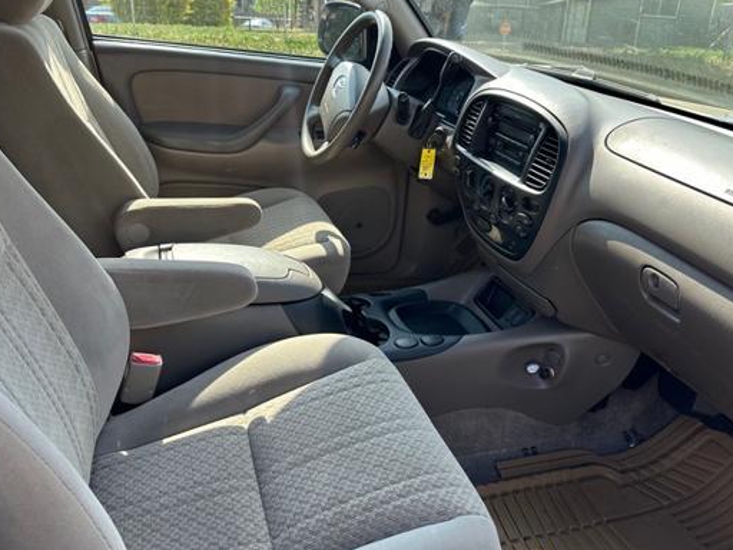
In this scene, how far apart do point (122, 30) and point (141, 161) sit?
0.70 metres

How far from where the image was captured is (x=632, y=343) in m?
1.70

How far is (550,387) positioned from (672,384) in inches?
11.1

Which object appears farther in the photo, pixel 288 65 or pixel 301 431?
pixel 288 65

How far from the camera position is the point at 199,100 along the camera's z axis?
268 centimetres

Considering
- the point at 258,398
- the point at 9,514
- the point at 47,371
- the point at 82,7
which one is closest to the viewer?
the point at 9,514

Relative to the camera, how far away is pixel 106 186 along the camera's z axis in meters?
1.86

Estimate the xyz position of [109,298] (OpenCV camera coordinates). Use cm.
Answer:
(-41, 4, 124)

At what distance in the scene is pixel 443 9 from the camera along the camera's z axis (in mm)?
2428

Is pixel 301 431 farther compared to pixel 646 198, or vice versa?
pixel 646 198

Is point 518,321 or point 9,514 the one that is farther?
point 518,321

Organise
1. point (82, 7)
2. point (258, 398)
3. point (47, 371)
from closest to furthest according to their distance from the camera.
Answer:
point (47, 371) → point (258, 398) → point (82, 7)

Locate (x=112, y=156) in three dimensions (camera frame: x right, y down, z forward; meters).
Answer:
(-0.61, -0.29, 1.85)

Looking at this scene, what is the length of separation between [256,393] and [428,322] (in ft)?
2.88

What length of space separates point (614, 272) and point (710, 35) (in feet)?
1.67

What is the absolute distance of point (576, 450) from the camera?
1915mm

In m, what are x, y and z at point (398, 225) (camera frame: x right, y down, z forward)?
(0.11, -0.17, 2.64)

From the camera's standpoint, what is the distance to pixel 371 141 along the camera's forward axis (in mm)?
2415

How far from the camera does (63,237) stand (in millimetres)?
1175

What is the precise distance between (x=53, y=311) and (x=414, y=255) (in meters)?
1.64

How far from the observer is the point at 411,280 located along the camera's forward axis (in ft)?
8.64

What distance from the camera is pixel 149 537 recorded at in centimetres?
101

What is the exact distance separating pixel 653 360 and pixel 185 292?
1.05 m
